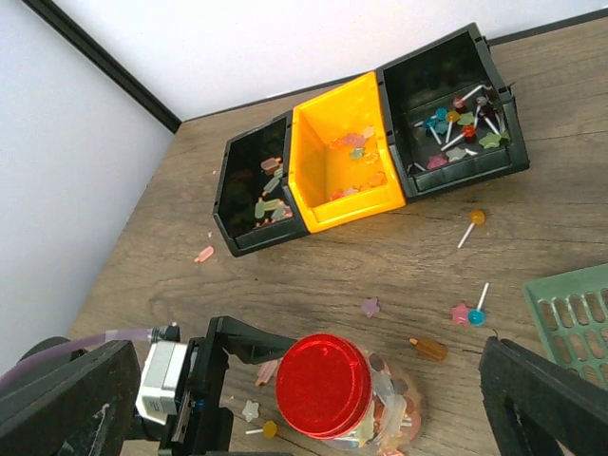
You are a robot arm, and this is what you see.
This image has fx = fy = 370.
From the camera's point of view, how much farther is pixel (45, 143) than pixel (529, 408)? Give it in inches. Approx. 25.1 inches.
